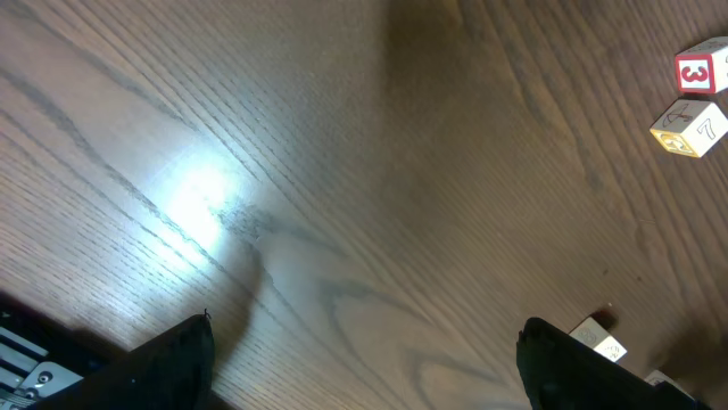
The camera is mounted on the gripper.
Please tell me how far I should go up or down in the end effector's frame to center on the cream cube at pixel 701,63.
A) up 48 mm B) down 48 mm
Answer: A)
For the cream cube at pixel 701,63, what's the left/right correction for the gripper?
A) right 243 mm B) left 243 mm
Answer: A)
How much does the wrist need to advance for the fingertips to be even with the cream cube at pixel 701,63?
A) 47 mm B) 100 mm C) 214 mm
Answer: C)
